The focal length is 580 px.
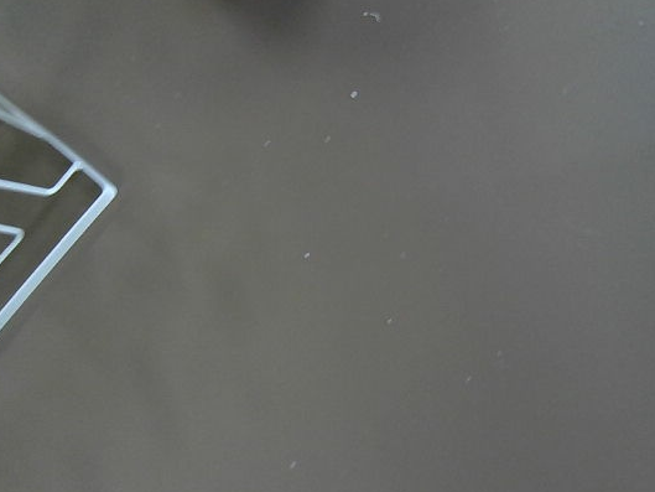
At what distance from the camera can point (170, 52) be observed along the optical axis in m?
0.373

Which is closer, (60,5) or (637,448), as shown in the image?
(637,448)

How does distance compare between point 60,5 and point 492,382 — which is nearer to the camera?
point 492,382

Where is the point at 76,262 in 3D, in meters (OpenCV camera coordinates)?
(-0.158, 0.010, 0.366)

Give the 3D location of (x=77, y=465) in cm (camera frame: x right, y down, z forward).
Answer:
(-15.4, 13.5, 35.7)

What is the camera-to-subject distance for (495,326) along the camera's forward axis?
1.156 feet

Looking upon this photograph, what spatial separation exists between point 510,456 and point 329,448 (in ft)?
0.360

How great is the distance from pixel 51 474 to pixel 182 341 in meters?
0.114

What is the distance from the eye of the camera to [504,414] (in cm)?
34.9

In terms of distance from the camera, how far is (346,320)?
0.357 metres

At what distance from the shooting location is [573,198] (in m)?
0.356

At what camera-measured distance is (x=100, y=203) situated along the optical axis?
0.367 meters

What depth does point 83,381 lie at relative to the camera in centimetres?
36.1

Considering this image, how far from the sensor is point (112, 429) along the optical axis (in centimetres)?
35.8

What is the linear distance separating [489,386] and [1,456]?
30.4cm

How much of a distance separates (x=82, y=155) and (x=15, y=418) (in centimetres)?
16.9

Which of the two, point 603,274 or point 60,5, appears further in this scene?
point 60,5

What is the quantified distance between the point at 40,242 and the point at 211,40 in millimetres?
168

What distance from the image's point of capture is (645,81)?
0.359 m

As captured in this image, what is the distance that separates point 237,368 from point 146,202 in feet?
0.390

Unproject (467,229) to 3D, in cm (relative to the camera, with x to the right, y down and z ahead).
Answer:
(8.7, -1.0, 35.7)
